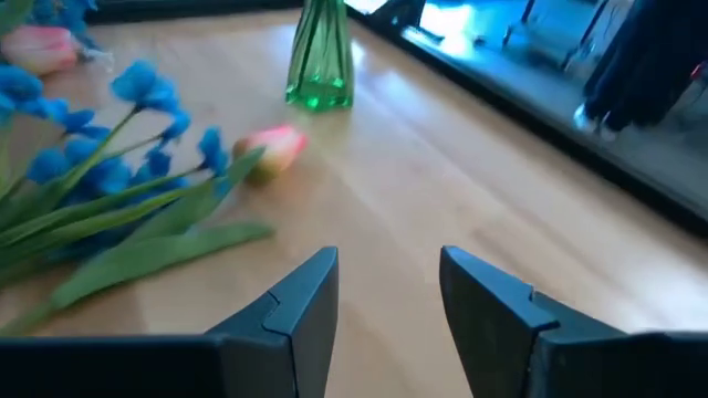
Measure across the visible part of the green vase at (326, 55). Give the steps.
Physical span ≈ 4.8 cm
Endpoints: (292, 55), (351, 55)
Apparent span = 351 − 292 = 59 px
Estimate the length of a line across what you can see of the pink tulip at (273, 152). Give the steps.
Physical span ≈ 2.8 cm
Endpoints: (262, 130), (283, 171)
Apparent span = √((283 − 262)² + (171 − 130)²) = 46 px
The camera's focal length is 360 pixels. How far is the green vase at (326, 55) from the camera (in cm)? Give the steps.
Depth = focal length × physical span / apparent span = 360 × 4.8 / 59 = 29.3 cm
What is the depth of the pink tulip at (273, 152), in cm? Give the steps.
Depth = focal length × physical span / apparent span = 360 × 2.8 / 46 = 21.9 cm
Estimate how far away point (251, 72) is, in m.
0.341
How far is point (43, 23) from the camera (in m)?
0.287
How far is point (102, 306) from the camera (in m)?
0.163
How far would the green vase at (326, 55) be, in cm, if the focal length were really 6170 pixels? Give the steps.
Depth = focal length × physical span / apparent span = 6170 × 4.8 / 59 = 502.0 cm
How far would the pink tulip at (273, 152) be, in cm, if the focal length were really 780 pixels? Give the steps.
Depth = focal length × physical span / apparent span = 780 × 2.8 / 46 = 47.5 cm
